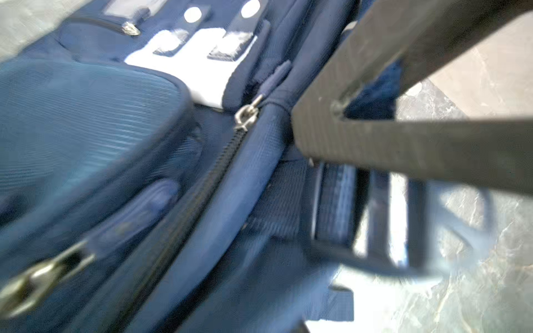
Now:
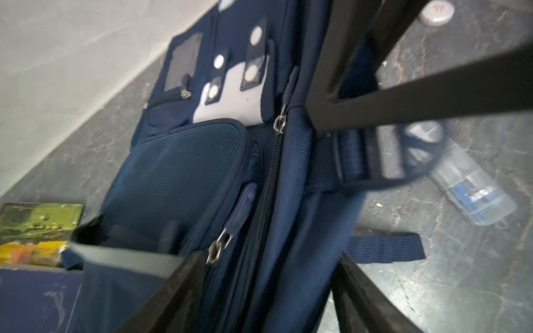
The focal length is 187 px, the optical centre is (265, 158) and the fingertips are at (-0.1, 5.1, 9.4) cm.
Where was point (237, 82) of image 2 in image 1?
[207, 46]
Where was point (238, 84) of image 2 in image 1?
[207, 50]
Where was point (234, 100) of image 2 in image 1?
[193, 64]
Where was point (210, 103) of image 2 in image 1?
[159, 54]
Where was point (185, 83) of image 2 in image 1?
[137, 18]
